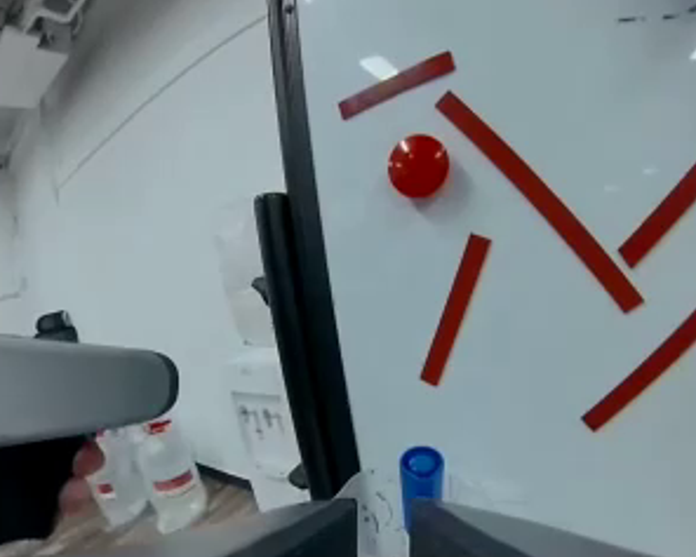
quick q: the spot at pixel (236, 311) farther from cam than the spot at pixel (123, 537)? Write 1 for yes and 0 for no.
0
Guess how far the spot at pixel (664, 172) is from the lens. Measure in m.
0.11
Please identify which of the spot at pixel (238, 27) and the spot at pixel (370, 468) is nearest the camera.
spot at pixel (370, 468)
